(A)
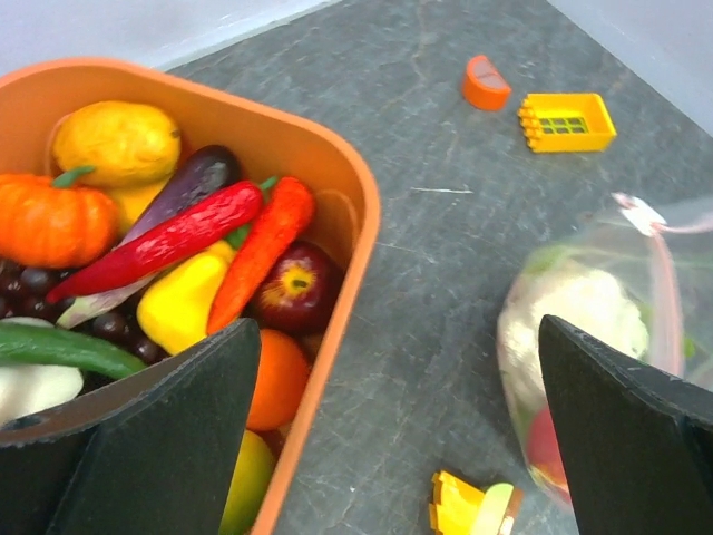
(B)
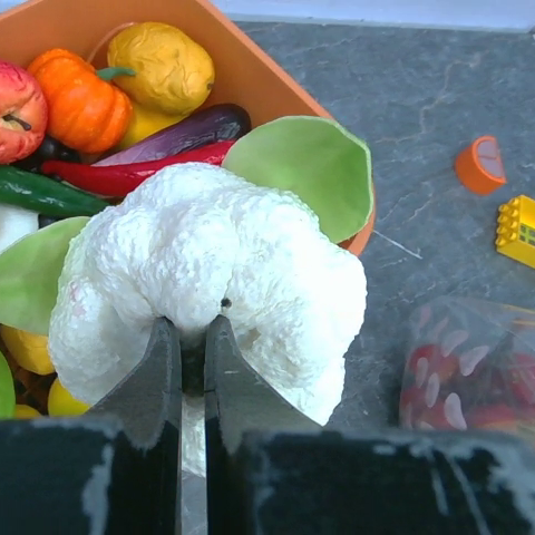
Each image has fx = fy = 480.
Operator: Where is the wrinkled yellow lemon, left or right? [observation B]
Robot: left
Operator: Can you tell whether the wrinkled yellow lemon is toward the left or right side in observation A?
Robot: left
